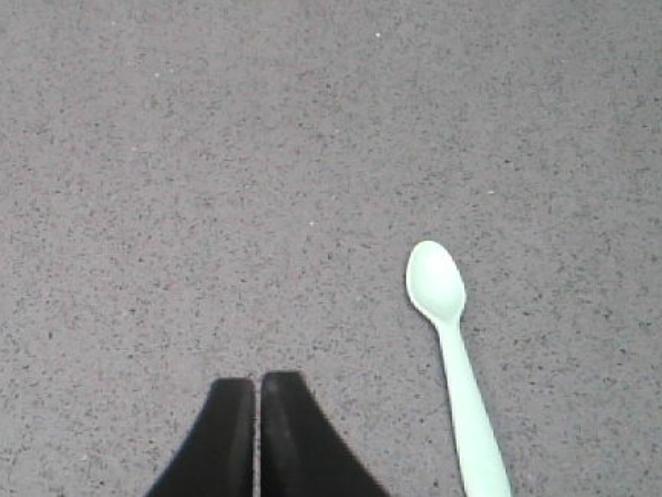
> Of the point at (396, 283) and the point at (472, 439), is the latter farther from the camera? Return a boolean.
false
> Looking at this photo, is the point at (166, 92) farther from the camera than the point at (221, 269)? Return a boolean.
true
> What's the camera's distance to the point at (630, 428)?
41.2 cm
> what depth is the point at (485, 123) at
53.9 cm
